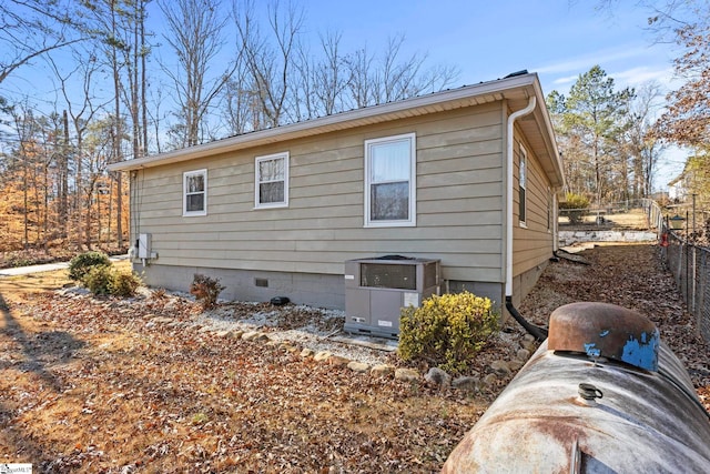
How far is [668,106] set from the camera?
10828mm

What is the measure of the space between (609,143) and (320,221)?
27.4 m

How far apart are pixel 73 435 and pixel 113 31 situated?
40.7ft

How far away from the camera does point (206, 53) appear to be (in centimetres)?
1559

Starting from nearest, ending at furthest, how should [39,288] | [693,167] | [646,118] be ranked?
[39,288] → [693,167] → [646,118]

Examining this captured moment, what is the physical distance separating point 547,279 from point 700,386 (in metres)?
5.94

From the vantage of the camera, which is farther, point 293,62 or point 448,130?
point 293,62

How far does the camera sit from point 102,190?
19625 millimetres

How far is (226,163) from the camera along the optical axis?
25.1ft

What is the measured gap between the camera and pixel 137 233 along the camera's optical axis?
378 inches

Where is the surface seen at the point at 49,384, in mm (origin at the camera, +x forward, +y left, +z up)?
(3623, 3027, -1461)

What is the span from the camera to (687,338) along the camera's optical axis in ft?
15.0

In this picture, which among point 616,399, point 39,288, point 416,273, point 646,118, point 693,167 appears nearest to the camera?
point 616,399

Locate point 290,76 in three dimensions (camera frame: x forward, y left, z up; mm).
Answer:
(16406, 2911, 7215)

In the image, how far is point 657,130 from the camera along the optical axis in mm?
11164

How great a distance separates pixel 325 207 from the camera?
630 centimetres

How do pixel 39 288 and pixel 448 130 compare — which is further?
pixel 39 288

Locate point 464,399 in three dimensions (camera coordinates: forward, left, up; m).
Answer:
(3.21, -0.96, -1.42)

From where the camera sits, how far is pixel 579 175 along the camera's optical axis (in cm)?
2867

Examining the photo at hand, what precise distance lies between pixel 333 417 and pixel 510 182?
3.59 metres

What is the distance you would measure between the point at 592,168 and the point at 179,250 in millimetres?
28848

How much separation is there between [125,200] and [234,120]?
831 centimetres

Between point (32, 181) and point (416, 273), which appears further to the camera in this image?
point (32, 181)
